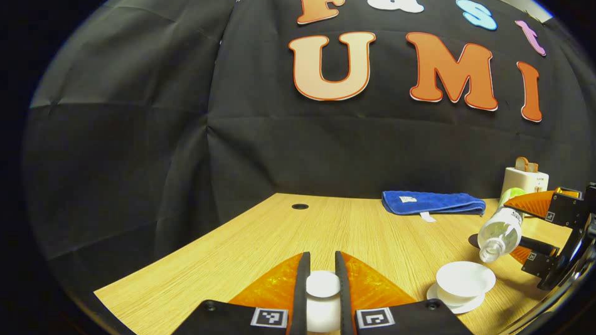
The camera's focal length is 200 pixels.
If you measured from the camera, would point (253, 274) or point (263, 112) be closer? point (253, 274)
If you measured from the camera, would point (328, 167) or point (409, 95) be closer? point (409, 95)
If you measured from the camera, would point (194, 254) or point (470, 140) be closer? point (194, 254)
Checking: how far is point (315, 165) from my camera right now? Roughly is fine. approximately 77 cm
